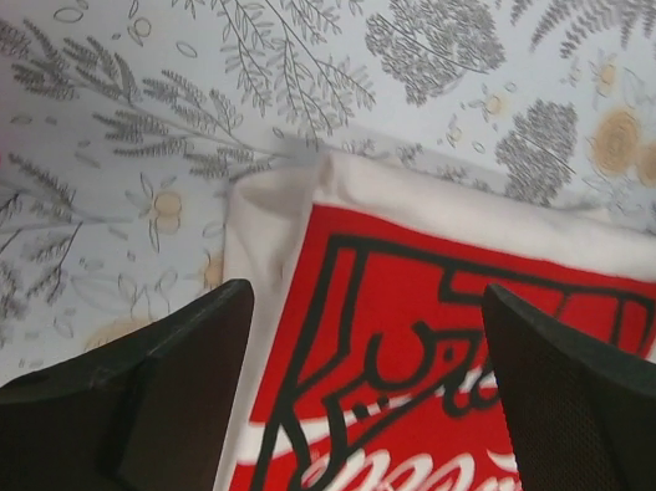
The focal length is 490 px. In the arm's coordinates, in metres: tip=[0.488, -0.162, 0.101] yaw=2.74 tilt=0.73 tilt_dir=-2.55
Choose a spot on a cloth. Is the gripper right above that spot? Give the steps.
Cloth: pixel (370, 260)
Spot straight below the gripper: (305, 244)
Gap right in the picture ≈ 0.030 m
Gap up in the picture ≈ -0.012 m
Picture right, in the arm's axes = (cos(yaw), sin(yaw)) = (cos(2.74), sin(2.74)) = (-0.920, 0.391)
Picture up, in the arm's axes = (-sin(yaw), cos(yaw)) = (-0.391, -0.920)
Move = gap right × picture right + gap up × picture up = 0.030 × (-0.920, 0.391) + (-0.012) × (-0.391, -0.920) = (-0.023, 0.023) m
Goal = tip + move = (0.488, -0.162) + (-0.023, 0.023) = (0.465, -0.139) m
Distance to move = √((-0.023)² + 0.023²) = 0.033 m
Lined up (within 0.02 m)? 0.033 ≥ 0.02, so no
